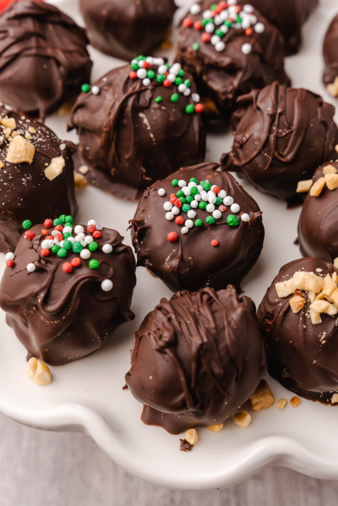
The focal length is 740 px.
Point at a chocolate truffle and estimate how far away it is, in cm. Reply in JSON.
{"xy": [197, 359], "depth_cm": 17.3}
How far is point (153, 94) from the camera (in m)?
0.22
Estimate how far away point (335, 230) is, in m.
0.20
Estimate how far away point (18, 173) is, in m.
0.20
